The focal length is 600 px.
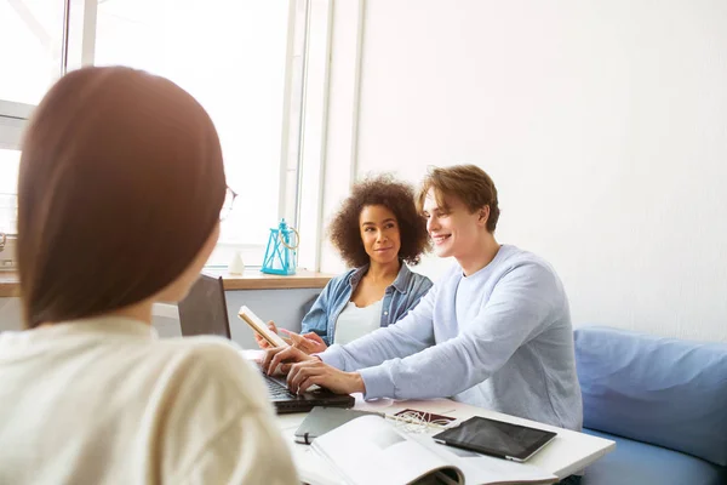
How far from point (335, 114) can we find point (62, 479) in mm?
2977

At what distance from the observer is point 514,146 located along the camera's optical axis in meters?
2.50

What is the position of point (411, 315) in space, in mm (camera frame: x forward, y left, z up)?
(1901, -151, -232)

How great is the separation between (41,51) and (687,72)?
236 centimetres

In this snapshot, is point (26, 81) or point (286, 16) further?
point (286, 16)

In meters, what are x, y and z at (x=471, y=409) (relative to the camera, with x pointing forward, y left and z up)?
(1.33, -0.24, -0.37)

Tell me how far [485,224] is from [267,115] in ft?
6.04

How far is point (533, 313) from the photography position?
1472mm

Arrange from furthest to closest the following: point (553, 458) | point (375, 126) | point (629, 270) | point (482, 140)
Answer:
1. point (375, 126)
2. point (482, 140)
3. point (629, 270)
4. point (553, 458)

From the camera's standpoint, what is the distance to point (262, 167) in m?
3.28

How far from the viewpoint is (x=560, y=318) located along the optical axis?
5.11ft

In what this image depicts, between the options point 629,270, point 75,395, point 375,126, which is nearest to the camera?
point 75,395

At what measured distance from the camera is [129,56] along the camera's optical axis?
2562mm

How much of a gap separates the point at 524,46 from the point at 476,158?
0.50 meters

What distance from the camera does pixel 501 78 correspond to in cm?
258

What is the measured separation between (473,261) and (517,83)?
3.60 ft

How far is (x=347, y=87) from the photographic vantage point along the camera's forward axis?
3234 millimetres

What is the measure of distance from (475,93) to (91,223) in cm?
242

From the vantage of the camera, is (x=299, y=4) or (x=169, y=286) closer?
(x=169, y=286)

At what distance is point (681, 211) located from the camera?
204cm

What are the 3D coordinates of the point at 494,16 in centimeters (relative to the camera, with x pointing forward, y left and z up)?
(262, -57, 98)

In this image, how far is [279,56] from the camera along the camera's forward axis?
332 centimetres

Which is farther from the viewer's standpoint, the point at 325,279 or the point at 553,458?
the point at 325,279
